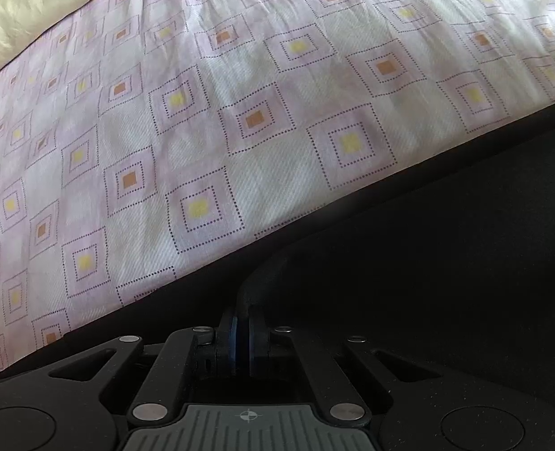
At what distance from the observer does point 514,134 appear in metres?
0.142

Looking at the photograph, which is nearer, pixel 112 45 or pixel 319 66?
pixel 319 66

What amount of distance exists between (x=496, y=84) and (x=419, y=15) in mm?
74

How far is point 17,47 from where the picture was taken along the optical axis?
0.909ft

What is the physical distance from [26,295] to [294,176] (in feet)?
0.675

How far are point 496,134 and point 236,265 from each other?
6.05 inches

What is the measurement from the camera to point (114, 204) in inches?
7.43

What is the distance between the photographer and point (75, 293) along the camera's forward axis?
178 mm

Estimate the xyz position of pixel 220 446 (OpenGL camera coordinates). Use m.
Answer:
(-0.009, -0.039, -0.049)

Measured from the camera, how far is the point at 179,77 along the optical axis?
0.204 meters

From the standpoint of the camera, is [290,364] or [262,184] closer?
[290,364]

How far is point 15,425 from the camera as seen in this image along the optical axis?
0.134 ft

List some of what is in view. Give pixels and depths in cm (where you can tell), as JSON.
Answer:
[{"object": "duvet", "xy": [3, 13]}, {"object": "pants", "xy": [452, 260], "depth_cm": 13.1}, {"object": "bedsheet", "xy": [250, 85], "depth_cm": 19.0}]

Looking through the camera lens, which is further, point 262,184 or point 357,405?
point 262,184

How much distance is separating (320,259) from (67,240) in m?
0.165

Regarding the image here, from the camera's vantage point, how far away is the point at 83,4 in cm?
27.7

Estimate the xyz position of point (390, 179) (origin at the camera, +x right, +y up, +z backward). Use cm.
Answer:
(5.5, 2.2, -15.2)

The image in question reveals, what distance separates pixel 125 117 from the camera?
20.6cm
